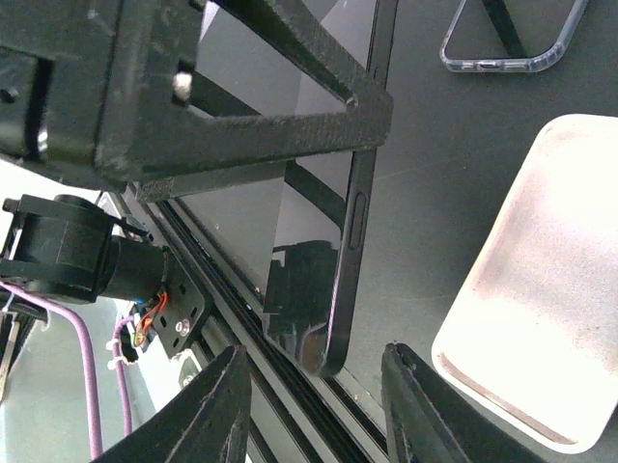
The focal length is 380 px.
What's the distance from my viewpoint to the spot at [475, 149]? In centimeters, please. Answer: 23.0
distance the spot at [343, 433] and the spot at [499, 171]
In centimeters, please. Answer: 18.5
i need the depth for the spot at [349, 199]
In centimeters, please. Answer: 11.9
What is the Euclidean distance between the spot at [569, 32] and the spot at [349, 199]? In centimeters, please. Answer: 18.6
Of the two, the spot at [331, 340] and the spot at [110, 291], which one is farther back? Answer: spot at [110, 291]
